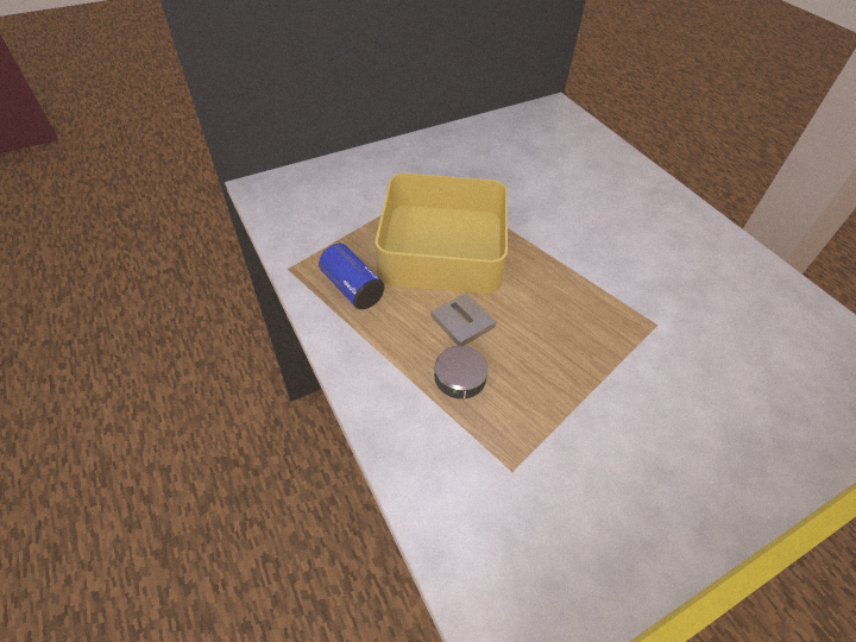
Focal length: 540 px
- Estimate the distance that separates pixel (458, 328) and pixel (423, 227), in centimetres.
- approx. 28.1 cm
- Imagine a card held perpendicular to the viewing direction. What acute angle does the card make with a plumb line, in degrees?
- approx. 51°
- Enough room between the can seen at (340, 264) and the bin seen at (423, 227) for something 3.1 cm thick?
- nope
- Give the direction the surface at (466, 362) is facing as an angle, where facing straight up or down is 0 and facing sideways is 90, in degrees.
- approx. 0°
